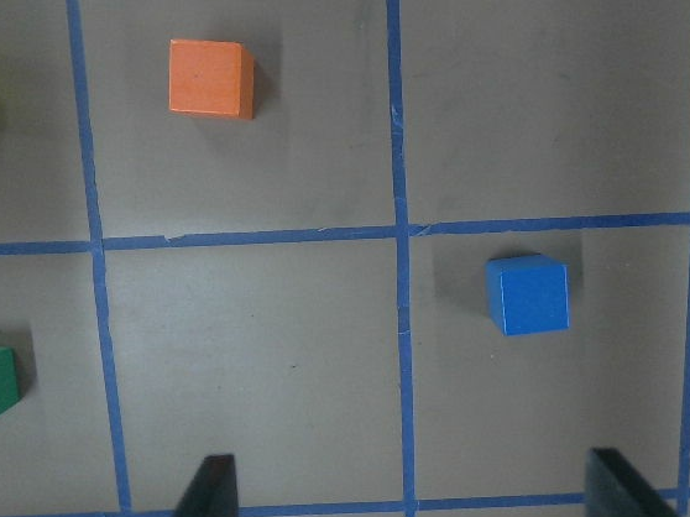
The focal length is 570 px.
* **the surface at x=203, y=504 vs the surface at x=524, y=350 nearer camera:** The surface at x=203, y=504.
* **the surface at x=338, y=478 z distance from camera:** 49.4 cm.
* **the surface at x=468, y=64 z-depth:** 43.6 cm.
* **distance camera to the surface at x=626, y=249:** 45.3 cm.
* **Distance (the surface at x=338, y=478, the surface at x=449, y=142):** 29.7 cm.
